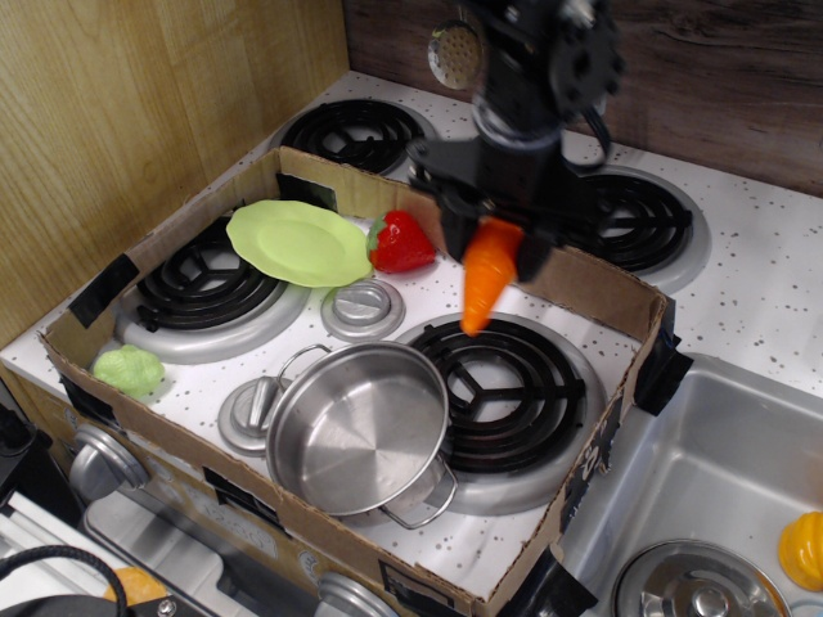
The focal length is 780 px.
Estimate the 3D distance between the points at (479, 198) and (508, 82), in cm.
8.6
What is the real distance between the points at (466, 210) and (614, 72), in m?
0.10
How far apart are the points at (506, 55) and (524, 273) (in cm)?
13.6
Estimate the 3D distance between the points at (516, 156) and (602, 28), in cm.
7.1
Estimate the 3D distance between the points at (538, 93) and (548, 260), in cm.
10.9
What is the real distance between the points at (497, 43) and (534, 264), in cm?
12.6
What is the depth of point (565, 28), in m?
0.26
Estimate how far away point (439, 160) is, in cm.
37.4
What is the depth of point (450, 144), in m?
0.38
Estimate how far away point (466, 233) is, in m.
0.41
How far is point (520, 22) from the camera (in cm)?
25.0
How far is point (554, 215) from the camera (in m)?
0.37
